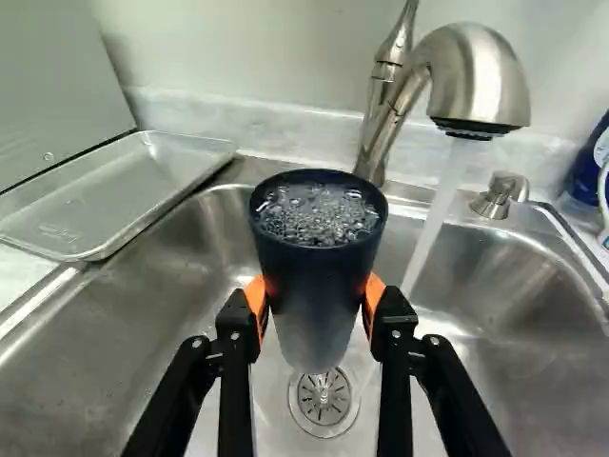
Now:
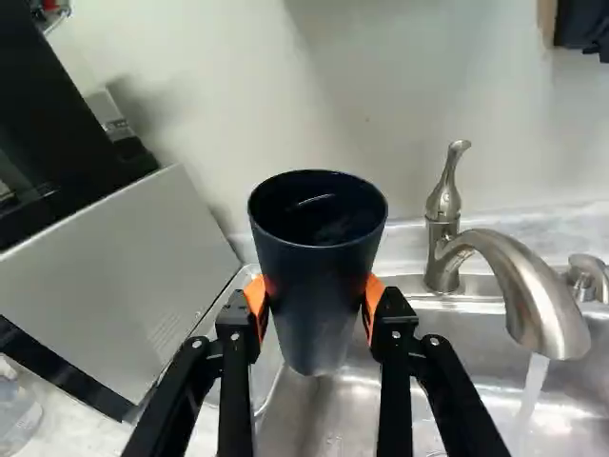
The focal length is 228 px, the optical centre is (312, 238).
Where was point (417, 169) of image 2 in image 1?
[377, 35]
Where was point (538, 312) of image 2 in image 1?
[479, 73]
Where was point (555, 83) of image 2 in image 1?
out of view
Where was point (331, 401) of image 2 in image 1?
[222, 299]
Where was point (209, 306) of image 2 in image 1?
[74, 157]
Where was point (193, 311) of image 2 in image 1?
[43, 151]
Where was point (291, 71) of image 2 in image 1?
out of view
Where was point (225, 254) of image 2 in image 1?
[112, 101]
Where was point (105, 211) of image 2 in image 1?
out of view
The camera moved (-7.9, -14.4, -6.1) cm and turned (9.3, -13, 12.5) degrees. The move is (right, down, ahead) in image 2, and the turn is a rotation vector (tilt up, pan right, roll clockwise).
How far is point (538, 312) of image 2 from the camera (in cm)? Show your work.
Same point in image 1: (479, 73)
Lens distortion: small
With the camera's turn undone = (479, 73) rotated by (-9.3, 13, -12.5) degrees = (504, 61)
Parallax in y = 61 - 312 = -251 px
Pixels from centre = 61 - 238 = -177 px
Depth = (focal length · move down - pixels from centre · move ahead) / parallax = (228 · (-14.4) - (-177) · (-6.1)) / (-251) = (-3283.2 - 1079.7) / (-251) = -4362.9 / (-251) = 17.4 cm
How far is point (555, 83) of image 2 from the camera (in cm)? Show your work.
Same point in image 1: out of view, so can't triangulate
Estimated depth ≈ 30.2 cm
